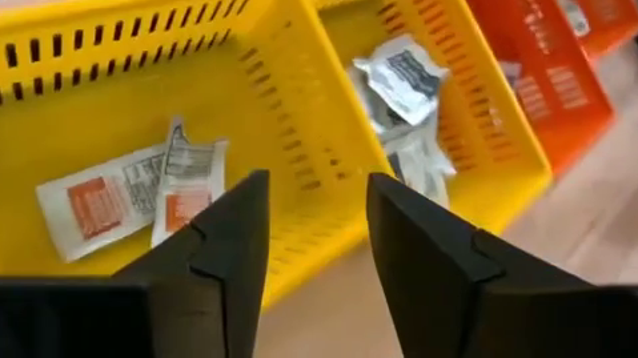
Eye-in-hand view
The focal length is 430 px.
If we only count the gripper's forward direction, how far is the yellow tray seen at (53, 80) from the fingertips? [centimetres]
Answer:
Estimated 6 cm.
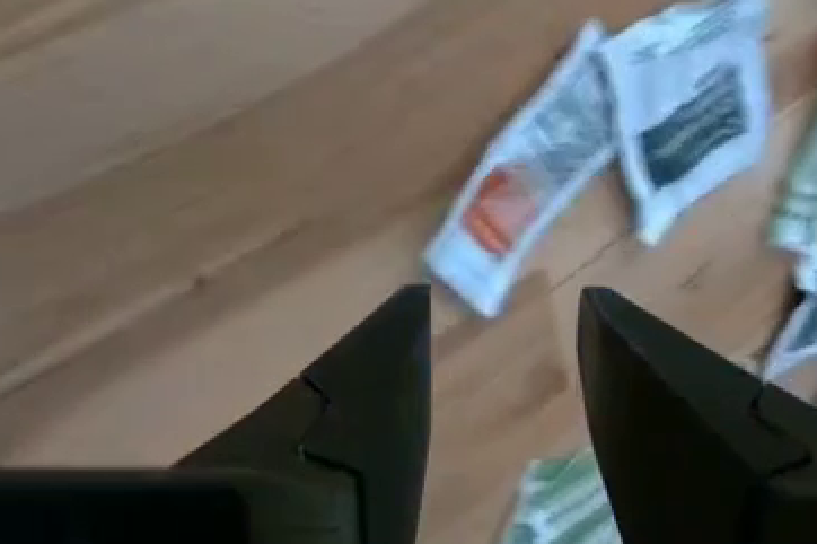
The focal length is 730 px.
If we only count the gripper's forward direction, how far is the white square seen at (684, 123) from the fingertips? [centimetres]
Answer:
Estimated 8 cm.
